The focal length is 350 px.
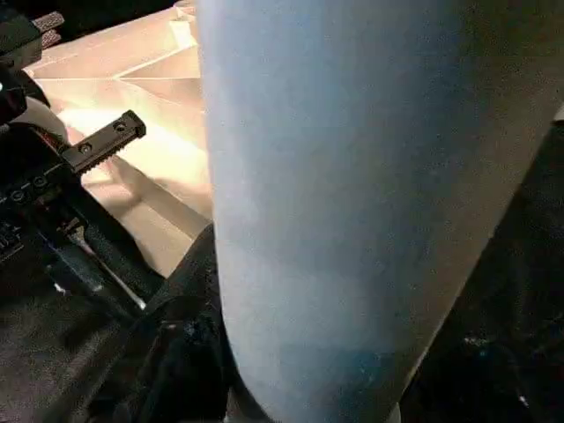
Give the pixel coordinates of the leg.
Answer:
[335, 203]

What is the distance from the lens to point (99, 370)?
0.19 metres
